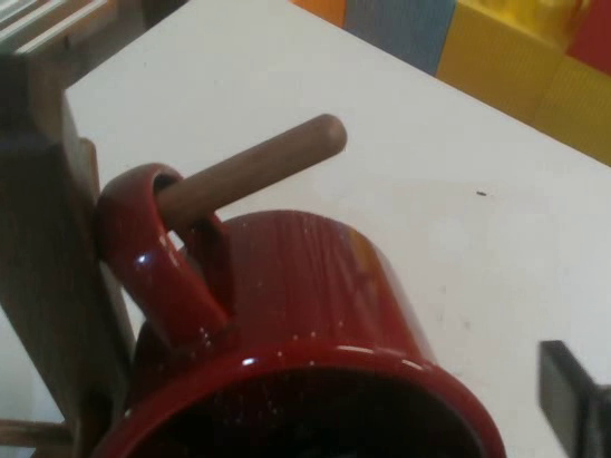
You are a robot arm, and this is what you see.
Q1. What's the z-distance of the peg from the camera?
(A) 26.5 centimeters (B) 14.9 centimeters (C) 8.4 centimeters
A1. B

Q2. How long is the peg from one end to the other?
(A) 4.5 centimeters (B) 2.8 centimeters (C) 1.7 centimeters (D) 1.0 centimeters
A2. A

